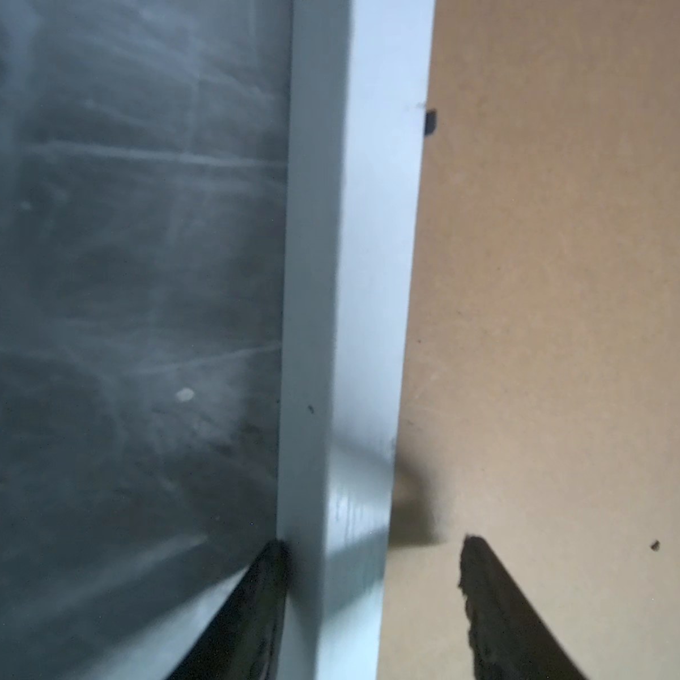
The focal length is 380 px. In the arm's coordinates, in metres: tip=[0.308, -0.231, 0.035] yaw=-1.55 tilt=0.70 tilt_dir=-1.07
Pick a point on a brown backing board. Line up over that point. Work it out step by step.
Brown backing board: at (679, 161)
Spot straight below the gripper: (377, 564)
Offset right in the picture ~ 0.101 m
Offset up in the picture ~ 0.099 m
Picture right, in the arm's axes = (cos(yaw), sin(yaw)) = (cos(-1.55), sin(-1.55)) = (0.021, -1.000)
Picture up, in the arm's axes = (-sin(yaw), cos(yaw)) = (1.000, 0.021)
Move = offset right * picture right + offset up * picture up = 0.101 * (0.021, -1.000) + 0.099 * (1.000, 0.021) = (0.101, -0.099) m
New position = tip + move = (0.308, -0.231) + (0.101, -0.099) = (0.409, -0.330) m
Distance to move = sqrt(0.101**2 + (-0.099)**2) = 0.141 m
Lined up before moving (within 0.02 m)? 0.141 >= 0.02, so no
